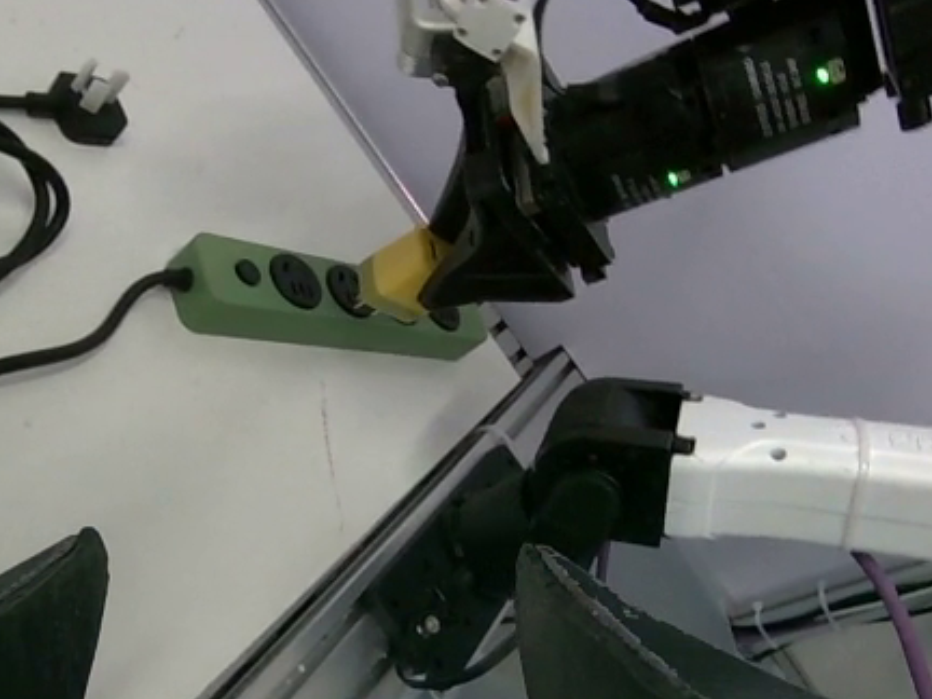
Would the yellow plug @ <395, 275> need to travel left to come in line with the gripper, which stays still?
Answer: Yep.
Across the image, toward the black plug @ <78, 102>, which way does the yellow plug @ <395, 275> need to go? Left or right?
Answer: left
Which horizontal direction must the green power strip itself travel to be centred in the picture?
Answer: right
Toward the yellow plug @ <395, 275> in the image: is the black plug @ <78, 102> moved up or down?
Answer: down
In the image, should the black plug @ <78, 102> move up or down to reach the green power strip?
Answer: down
So if the arm pushes the gripper 0.4 meters forward, do the fingertips end up past the green power strip or not?
Answer: Yep.
